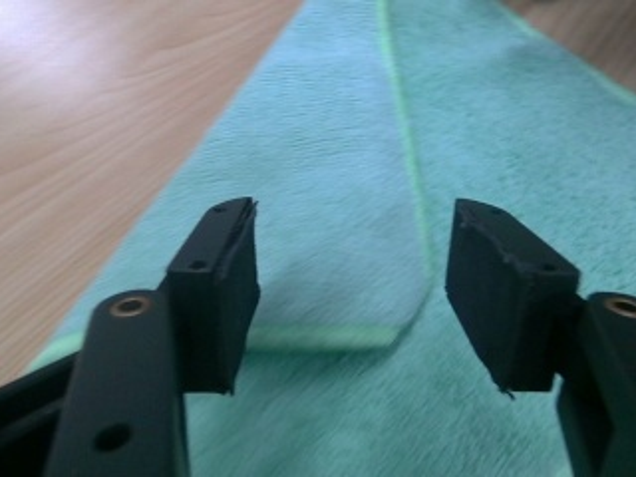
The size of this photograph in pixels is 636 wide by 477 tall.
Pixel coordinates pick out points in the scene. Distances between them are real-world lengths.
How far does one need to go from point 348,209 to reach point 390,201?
0.016 metres

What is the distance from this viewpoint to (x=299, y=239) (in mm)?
157

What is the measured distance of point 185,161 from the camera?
0.174 m

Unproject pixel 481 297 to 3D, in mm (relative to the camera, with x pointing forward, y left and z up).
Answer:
(90, -34, -12)

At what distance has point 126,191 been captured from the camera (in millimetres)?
168

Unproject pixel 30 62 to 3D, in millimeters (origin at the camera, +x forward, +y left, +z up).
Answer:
(201, 133, 82)

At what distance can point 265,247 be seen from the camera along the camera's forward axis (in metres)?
0.155

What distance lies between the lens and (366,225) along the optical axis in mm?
159

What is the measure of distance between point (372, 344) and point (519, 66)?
147 mm

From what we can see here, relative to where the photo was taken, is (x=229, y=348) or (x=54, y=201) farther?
(x=54, y=201)

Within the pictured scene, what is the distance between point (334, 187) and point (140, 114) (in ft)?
0.299

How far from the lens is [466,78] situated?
0.191 meters

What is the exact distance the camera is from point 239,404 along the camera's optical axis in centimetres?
13.2

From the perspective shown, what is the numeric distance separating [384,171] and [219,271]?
104mm

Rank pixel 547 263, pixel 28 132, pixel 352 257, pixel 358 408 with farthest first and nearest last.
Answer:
pixel 28 132
pixel 352 257
pixel 358 408
pixel 547 263

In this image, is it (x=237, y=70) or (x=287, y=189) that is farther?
(x=237, y=70)

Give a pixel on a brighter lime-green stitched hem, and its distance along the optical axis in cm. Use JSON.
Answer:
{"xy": [412, 150], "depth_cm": 17.4}

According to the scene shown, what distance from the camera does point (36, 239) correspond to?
0.160m
